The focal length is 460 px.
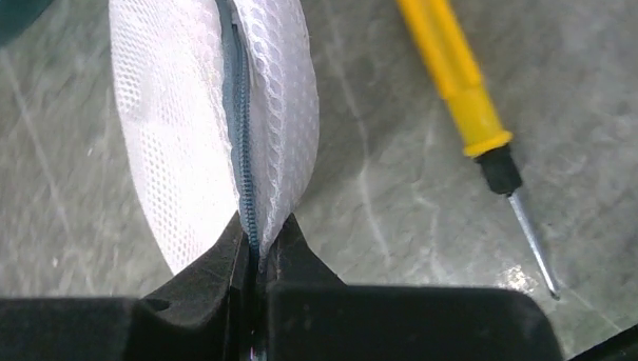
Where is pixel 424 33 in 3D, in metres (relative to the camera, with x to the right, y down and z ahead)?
(0.043, -0.060, 0.187)

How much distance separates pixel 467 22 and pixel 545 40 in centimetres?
3.1

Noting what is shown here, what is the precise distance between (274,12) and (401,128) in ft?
0.38

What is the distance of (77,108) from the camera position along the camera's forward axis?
0.29 m

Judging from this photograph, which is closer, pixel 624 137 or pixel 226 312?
pixel 226 312

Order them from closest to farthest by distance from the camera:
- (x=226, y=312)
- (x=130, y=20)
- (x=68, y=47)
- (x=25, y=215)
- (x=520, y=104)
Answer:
1. (x=226, y=312)
2. (x=130, y=20)
3. (x=520, y=104)
4. (x=68, y=47)
5. (x=25, y=215)

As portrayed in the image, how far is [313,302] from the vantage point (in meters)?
0.03

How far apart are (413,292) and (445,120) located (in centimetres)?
18.1

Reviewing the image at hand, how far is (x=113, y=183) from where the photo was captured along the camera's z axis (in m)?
0.29

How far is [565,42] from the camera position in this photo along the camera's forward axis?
0.601 ft

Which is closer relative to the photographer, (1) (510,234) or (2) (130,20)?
(2) (130,20)

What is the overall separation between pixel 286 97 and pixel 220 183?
0.228ft

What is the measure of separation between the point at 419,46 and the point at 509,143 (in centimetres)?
5.7

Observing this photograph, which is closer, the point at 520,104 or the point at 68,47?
the point at 520,104

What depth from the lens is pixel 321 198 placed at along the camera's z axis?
0.24 metres

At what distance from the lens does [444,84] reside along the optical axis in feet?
0.62

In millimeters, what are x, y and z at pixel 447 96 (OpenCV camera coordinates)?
(52, -35, 190)

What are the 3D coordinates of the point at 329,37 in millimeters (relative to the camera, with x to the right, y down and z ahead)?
(5, -69, 217)

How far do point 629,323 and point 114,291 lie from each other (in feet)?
0.95

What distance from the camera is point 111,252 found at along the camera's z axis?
302 mm

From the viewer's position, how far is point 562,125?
189mm

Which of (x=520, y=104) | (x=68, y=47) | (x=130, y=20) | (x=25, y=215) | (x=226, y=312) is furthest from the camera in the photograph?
(x=25, y=215)

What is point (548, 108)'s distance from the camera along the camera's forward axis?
0.624 feet
